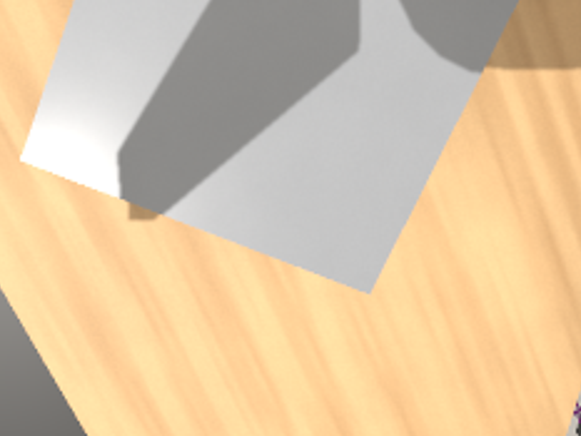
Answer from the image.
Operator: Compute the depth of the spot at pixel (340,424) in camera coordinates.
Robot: 7.0 inches
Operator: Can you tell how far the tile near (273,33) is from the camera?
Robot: 5.4 inches
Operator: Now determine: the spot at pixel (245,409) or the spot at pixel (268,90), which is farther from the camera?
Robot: the spot at pixel (245,409)
